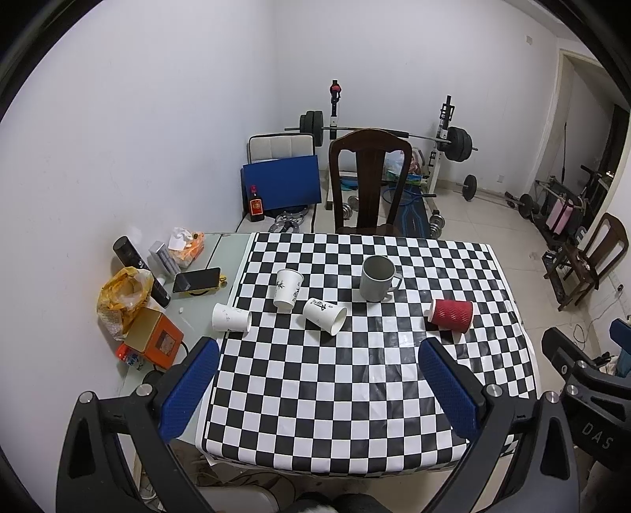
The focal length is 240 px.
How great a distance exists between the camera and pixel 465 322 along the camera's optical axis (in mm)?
492

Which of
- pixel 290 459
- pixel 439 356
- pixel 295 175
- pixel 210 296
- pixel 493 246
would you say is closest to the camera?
pixel 439 356

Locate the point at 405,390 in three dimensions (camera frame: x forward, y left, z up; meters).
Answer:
(0.461, -0.198, -0.276)

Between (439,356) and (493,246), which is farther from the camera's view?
(493,246)

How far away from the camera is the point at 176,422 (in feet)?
0.223

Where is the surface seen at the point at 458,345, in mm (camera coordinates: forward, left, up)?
(519, -364, -202)

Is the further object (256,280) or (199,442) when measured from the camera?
(256,280)

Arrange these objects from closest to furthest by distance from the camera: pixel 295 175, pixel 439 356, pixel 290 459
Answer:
pixel 439 356, pixel 290 459, pixel 295 175

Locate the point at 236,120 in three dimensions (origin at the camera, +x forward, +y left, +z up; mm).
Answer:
(1070, 421, 774)

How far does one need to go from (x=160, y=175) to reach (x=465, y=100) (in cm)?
246.3

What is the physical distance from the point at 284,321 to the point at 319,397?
0.211 metres

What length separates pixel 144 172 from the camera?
53.0 centimetres

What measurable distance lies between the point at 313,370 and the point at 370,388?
13.3 cm

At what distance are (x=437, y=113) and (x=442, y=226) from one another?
1094 millimetres

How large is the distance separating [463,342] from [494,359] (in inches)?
4.44

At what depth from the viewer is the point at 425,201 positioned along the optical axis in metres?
2.055

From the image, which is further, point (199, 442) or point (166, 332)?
point (166, 332)

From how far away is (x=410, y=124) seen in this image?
186.5 cm

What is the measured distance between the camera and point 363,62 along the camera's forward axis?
148.6 cm

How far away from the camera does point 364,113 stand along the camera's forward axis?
1.854 metres

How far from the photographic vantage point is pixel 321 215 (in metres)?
1.634

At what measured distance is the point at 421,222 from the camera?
173.4 centimetres

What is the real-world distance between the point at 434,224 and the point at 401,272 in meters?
1.331
